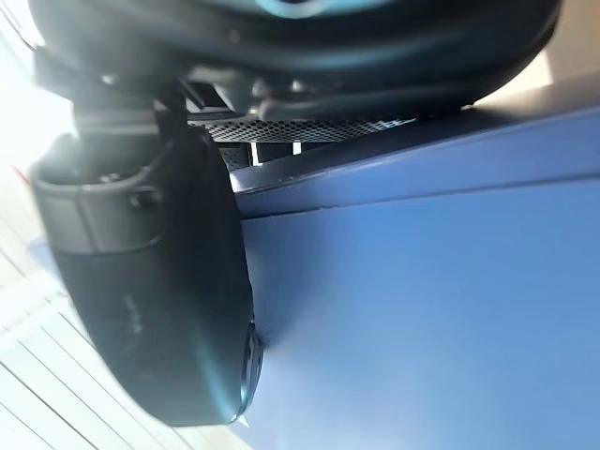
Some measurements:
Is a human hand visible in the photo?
No, there is no human hand visible in the photo.
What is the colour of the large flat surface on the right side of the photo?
Blue.
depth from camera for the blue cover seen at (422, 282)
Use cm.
5.7
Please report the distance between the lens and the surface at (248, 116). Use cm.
6.3
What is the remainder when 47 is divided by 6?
Five.
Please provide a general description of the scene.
Dark, smooth equipment parts extend across the top and down the left side of the view, close to the camera. A broad, plain surface with a raised edge fills much of the right side. The left side is very bright, with thin lines running across a pale area at the lower left.
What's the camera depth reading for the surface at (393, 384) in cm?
8.6
